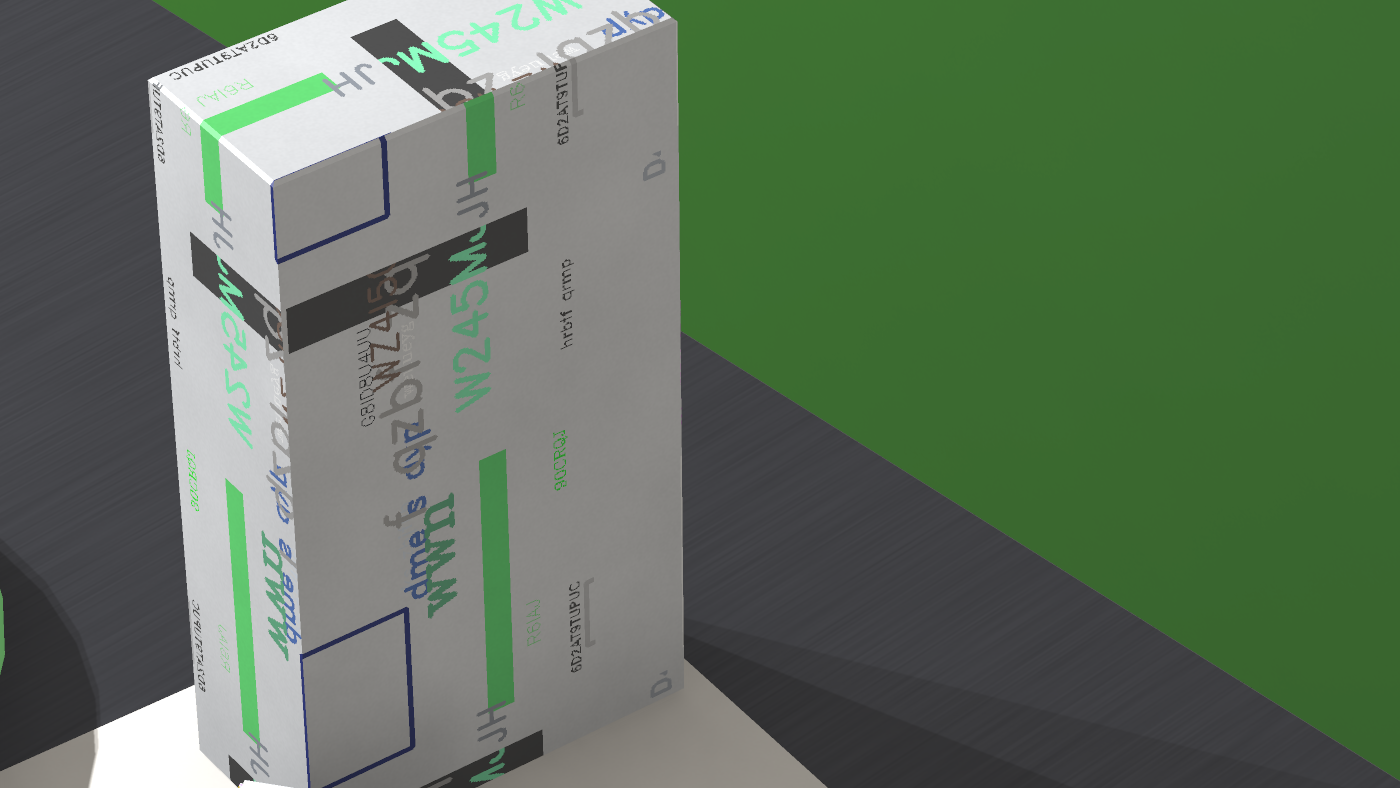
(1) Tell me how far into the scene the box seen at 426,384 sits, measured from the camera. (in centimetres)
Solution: 112
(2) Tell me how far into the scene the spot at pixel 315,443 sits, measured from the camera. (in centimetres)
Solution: 111
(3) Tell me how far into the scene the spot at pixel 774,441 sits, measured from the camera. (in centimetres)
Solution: 128
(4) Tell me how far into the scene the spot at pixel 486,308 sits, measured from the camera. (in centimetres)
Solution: 112
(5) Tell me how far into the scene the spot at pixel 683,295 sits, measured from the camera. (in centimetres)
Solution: 150
